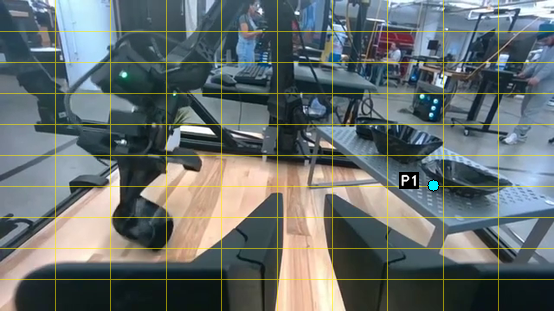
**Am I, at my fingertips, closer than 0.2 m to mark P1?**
no

